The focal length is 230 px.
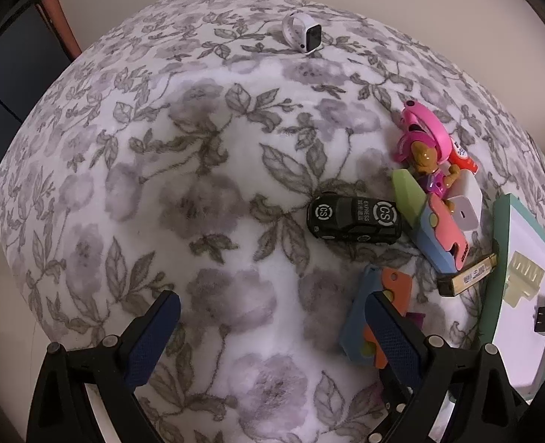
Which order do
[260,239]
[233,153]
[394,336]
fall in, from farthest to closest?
1. [233,153]
2. [260,239]
3. [394,336]

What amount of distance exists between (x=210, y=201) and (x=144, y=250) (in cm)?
6.8

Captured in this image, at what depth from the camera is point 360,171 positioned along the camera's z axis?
183 mm

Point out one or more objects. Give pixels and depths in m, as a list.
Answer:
- black toy car (354, 217): 0.145 m
- white smartwatch (304, 33): 0.197 m
- floral cloth (198, 197): 0.176 m

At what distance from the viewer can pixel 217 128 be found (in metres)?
0.196

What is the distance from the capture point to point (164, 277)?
158 millimetres

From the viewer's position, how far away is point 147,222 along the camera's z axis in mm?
170

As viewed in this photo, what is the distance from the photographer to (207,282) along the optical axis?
0.157 metres

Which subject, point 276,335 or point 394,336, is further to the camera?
point 276,335

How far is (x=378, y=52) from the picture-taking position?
243 millimetres

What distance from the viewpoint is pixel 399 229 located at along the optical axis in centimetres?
14.6

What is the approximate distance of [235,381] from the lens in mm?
135

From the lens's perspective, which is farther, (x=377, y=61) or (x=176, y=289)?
(x=377, y=61)

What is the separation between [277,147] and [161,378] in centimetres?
21.5

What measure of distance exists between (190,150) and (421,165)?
0.661 feet

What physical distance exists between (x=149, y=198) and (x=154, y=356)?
0.139m

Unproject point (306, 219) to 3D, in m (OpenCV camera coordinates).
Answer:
(0.025, -0.002, 0.171)

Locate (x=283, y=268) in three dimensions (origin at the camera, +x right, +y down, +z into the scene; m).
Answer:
(0.008, 0.033, 0.161)
